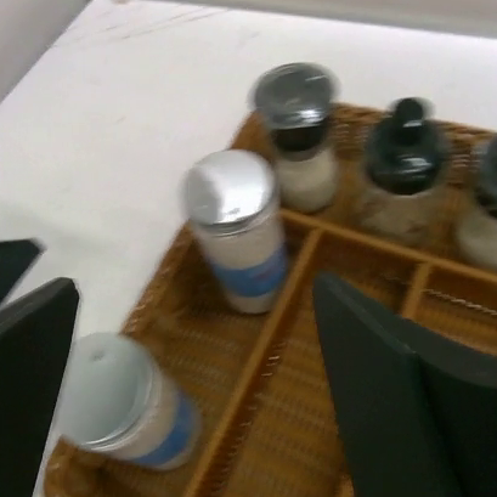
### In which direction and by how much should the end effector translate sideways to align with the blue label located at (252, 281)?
0.037 meters to the right, roughly.

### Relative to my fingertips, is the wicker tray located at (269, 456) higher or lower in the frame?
In the frame, the wicker tray located at (269, 456) appears lower than the fingertips.

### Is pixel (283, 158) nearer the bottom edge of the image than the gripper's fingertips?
No.

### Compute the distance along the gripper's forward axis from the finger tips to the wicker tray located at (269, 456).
I'd say 0.013 meters.

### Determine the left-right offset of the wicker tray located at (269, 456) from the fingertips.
For the wicker tray located at (269, 456): 0.049 meters to the right.

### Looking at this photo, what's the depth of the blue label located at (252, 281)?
0.350 meters or so.

